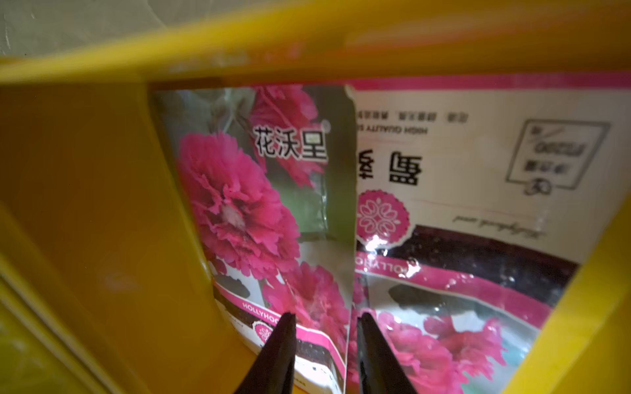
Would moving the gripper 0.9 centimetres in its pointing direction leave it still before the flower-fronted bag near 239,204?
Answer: Yep
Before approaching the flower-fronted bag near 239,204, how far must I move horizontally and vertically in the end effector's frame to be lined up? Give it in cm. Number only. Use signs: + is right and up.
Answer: [-3.7, 4.2]
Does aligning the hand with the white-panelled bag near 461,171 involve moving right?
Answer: Yep
